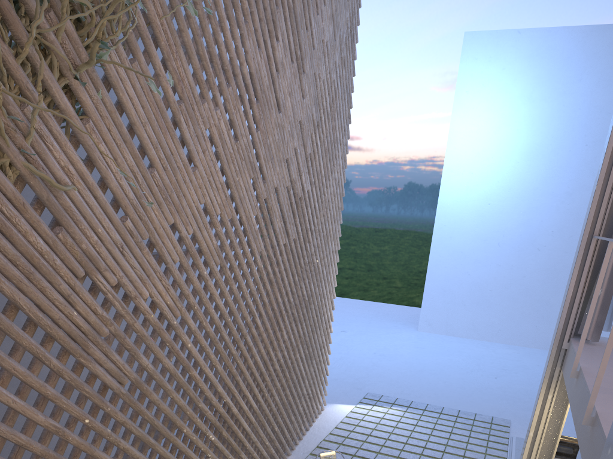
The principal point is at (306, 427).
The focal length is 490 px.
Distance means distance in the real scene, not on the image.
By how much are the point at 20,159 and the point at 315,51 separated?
8.53 feet

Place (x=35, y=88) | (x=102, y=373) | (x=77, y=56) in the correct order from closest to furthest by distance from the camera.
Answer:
(x=35, y=88), (x=77, y=56), (x=102, y=373)

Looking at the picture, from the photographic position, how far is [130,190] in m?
1.61

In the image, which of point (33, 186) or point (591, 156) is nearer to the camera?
point (33, 186)

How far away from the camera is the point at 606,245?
7.81 ft

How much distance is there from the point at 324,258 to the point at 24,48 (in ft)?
10.4

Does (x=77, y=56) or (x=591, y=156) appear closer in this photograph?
(x=77, y=56)

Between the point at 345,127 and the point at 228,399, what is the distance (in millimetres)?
2798

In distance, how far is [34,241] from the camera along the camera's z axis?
128 centimetres

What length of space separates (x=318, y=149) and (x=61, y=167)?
8.50 ft

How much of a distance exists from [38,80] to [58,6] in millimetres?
237

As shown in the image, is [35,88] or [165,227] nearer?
[35,88]

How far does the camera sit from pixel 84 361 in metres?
1.55

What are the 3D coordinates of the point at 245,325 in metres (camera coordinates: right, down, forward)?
(-0.36, -0.60, 2.92)

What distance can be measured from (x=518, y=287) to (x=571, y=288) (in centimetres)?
628

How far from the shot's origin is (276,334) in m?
3.31

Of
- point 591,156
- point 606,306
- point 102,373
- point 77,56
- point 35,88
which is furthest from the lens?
point 591,156

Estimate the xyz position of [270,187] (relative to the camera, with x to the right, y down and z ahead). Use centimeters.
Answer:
(-20, -133, 274)

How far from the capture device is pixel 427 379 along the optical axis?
20.8 ft

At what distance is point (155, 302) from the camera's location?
1883mm

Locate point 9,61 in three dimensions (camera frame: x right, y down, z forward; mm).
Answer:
(-684, -842, 1133)

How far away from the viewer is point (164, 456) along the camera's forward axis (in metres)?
2.14

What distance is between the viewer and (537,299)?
8058 millimetres
